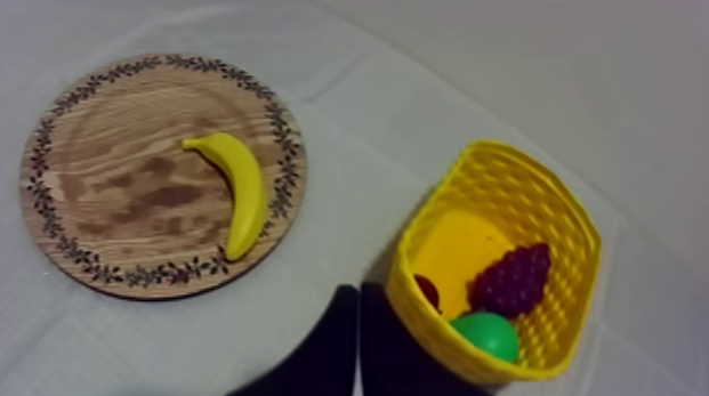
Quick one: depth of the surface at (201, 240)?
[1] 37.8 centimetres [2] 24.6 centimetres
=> [1]
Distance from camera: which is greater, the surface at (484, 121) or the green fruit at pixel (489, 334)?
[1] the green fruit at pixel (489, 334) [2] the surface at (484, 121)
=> [2]
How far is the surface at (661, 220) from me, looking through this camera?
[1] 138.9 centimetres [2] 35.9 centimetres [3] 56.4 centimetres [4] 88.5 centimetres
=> [3]
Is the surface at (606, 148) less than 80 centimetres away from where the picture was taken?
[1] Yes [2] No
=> [1]
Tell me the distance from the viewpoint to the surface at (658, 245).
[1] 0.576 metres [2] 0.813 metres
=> [1]
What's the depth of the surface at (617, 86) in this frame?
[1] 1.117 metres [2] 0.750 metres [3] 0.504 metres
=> [3]
